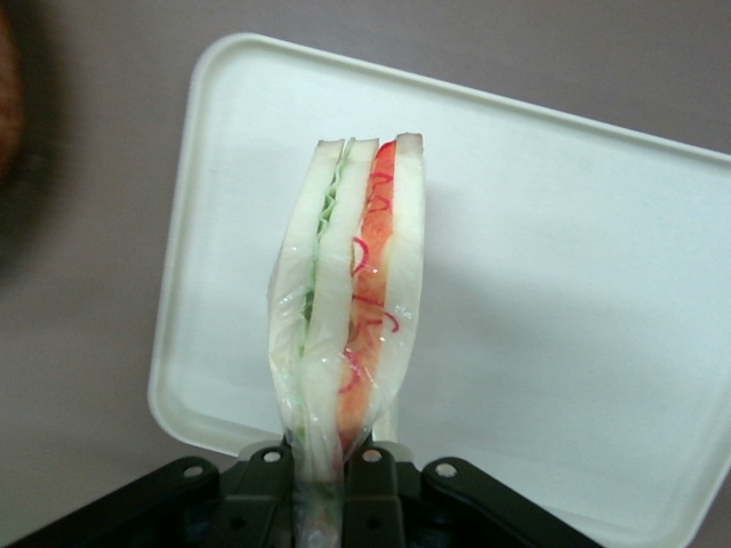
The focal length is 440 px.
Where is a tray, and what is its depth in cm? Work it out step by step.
Position in the image: (569, 370)
Endpoints: (415, 456), (502, 98)
Apparent size = √((502 - 415)² + (456 - 98)²) = 368 px
Actual size ≈ 23.5 cm
Depth = focal length · actual size / apparent size = 440 · 23.5 / 368 = 28.1 cm
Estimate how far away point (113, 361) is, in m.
0.311
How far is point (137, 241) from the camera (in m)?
0.290
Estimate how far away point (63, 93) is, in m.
0.270
